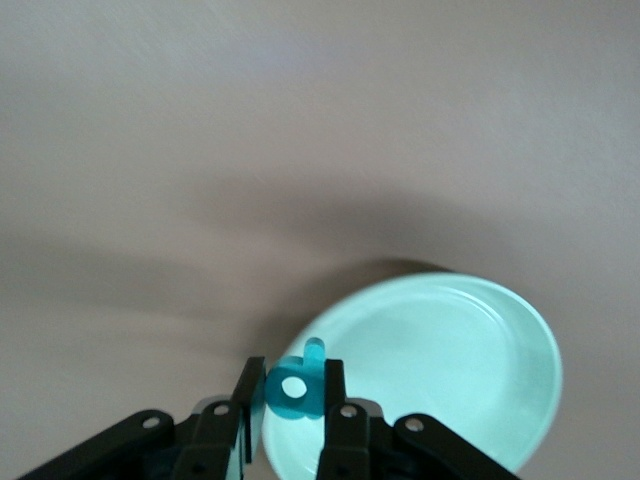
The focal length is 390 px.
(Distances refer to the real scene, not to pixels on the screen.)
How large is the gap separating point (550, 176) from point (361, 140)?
123 mm

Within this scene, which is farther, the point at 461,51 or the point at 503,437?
the point at 503,437

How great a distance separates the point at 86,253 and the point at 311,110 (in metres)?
0.151

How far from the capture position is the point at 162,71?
0.196 m

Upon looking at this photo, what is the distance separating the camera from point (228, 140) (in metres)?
0.210

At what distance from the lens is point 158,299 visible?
0.234 meters

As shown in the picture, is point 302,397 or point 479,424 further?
point 479,424

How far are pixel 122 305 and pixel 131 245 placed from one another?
1.55 inches

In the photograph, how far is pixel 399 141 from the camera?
0.221 metres

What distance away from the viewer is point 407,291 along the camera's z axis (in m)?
0.237

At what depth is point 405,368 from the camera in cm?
26.4

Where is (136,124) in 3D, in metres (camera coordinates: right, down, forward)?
(-0.098, -0.062, 0.202)

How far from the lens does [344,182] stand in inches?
8.85

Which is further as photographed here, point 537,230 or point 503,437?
point 503,437

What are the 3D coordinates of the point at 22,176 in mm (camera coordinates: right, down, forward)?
(-159, -34, 203)

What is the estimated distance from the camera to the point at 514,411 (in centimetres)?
28.0

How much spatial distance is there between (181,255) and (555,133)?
0.235m

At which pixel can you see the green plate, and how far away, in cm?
(451, 380), 27.2 cm
